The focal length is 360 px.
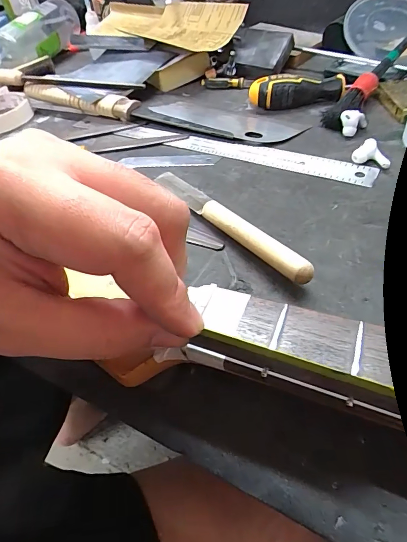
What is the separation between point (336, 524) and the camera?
13.8cm

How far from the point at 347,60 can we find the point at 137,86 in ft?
0.826

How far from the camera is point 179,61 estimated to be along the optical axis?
431mm

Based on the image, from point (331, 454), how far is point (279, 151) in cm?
25.4

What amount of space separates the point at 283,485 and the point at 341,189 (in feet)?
0.710

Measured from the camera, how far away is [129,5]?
519 mm

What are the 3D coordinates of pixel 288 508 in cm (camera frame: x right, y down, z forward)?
(3.4, 9.6, 14.4)

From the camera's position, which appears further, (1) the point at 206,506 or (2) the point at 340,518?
(1) the point at 206,506

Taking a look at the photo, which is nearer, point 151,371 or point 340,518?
point 340,518

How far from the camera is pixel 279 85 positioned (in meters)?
0.362

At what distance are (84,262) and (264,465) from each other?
0.376 ft

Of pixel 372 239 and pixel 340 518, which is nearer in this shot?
pixel 340 518

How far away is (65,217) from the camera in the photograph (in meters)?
0.105

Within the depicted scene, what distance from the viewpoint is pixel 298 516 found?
14.2 cm

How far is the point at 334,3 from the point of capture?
1.624ft

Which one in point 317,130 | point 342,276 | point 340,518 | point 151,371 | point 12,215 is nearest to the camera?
point 12,215

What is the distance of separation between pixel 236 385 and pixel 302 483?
50 millimetres

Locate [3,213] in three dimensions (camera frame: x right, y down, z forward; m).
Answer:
(-0.059, -0.017, 0.106)

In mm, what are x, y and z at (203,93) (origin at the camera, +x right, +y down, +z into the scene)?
(0, -216, 436)

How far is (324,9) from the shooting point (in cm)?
50.4

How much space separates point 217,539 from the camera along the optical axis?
0.941 ft

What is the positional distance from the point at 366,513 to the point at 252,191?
22.1 cm

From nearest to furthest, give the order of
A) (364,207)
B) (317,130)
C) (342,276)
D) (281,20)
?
1. (342,276)
2. (364,207)
3. (317,130)
4. (281,20)
